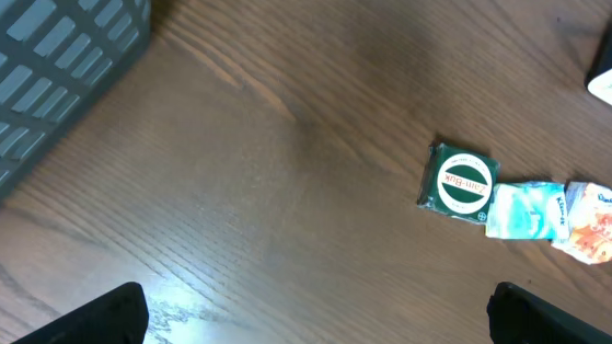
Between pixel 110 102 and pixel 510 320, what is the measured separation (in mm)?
340

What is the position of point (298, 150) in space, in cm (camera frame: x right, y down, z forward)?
(-0.7, -2.0, 33.7)

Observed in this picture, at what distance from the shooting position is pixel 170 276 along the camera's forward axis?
12.29 inches

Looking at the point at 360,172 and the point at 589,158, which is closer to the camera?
the point at 360,172

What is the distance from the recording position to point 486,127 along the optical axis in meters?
0.364

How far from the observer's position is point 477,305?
0.344 meters

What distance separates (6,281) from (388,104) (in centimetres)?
37.0

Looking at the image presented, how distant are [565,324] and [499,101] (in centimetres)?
35.4

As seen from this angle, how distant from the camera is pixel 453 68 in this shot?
0.366 meters

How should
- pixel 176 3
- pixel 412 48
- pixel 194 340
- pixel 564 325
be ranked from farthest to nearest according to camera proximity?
1. pixel 412 48
2. pixel 176 3
3. pixel 194 340
4. pixel 564 325

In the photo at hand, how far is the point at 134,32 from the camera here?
277 millimetres

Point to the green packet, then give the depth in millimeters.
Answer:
[460,185], 326 millimeters

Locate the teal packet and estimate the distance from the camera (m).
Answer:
[526, 211], 0.327 m

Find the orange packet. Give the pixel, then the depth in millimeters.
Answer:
(596, 221), 333 millimeters

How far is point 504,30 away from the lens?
0.378 metres

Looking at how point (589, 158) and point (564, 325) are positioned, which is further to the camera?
point (589, 158)

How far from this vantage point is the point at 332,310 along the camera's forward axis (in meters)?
0.326

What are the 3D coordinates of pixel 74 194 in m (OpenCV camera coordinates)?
(-0.199, 0.019, 0.309)

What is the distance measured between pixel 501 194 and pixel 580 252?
101 millimetres

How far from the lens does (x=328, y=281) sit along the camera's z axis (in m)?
0.328
